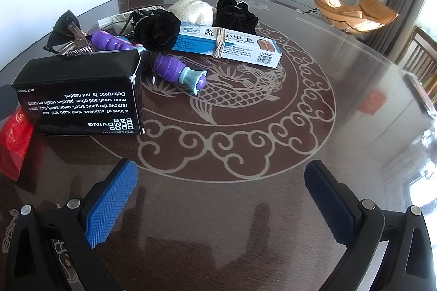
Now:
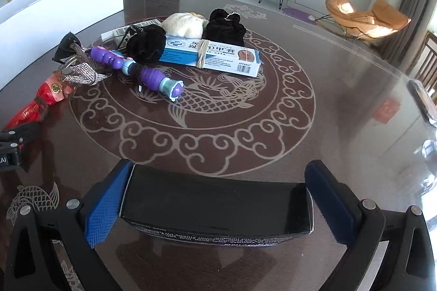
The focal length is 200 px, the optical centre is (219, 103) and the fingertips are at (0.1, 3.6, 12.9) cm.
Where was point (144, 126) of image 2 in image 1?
[166, 125]
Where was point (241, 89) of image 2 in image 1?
[264, 81]
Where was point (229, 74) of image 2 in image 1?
[248, 64]
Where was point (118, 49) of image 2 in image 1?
[123, 36]
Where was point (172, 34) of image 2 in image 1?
[183, 20]
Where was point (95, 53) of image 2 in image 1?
[97, 39]
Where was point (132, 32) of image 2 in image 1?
[138, 17]
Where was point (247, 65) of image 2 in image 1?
[268, 55]
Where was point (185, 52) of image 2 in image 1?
[201, 40]
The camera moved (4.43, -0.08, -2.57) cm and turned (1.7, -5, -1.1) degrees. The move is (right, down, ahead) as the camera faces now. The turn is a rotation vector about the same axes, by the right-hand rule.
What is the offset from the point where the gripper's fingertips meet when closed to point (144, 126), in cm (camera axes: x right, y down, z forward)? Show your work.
In image 1: (166, 125)
Lens distortion: small
With the camera's turn undone = (166, 125) rotated by (-1.7, 5, 1.1) degrees = (184, 130)
Disparity in x = 184 - 144 = 40 px
Pixels from centre = 184 - 219 = -35 px
Depth = (focal length · move right - pixels from centre · move ahead) / disparity = (200 · 4.43 - (-35) · (-2.57)) / 40 = (886 - 89.95) / 40 = 796.05 / 40 = 19.9 cm
Right of the camera ≈ -7.9 cm
Down from the camera ≈ 2.4 cm
Offset = (right, down, depth) - fingertips = (-7.9, 2.4, 19.9) - (0.1, 3.6, 12.9) = (-8.0, -1.2, 7.0) cm
Between the fingers? no
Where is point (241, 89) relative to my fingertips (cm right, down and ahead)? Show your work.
In image 1: (264, 81)
Lens distortion: small
With the camera's turn undone = (264, 81) rotated by (-1.7, 5, 1.1) degrees = (283, 88)
Disparity in x = 283 - 241 = 42 px
Pixels from centre = 283 - 219 = 64 px
Depth = (focal length · move right - pixels from centre · move ahead) / disparity = (200 · 4.43 - 64 · (-2.57)) / 42 = (886 - (-164.48)) / 42 = 1050.48 / 42 = 25.0 cm
Right of the camera = (x - centre x) · depth / focal length = (241 - 219) · 25.0 / 200 = 2.8 cm
Down from the camera = (y - centre y) · depth / focal length = (89 - 103) · 25.0 / 200 = -1.8 cm
Offset = (right, down, depth) - fingertips = (2.8, -1.8, 25.0) - (0.1, 3.6, 12.9) = (2.7, -5.4, 12.1) cm
Between the fingers? no
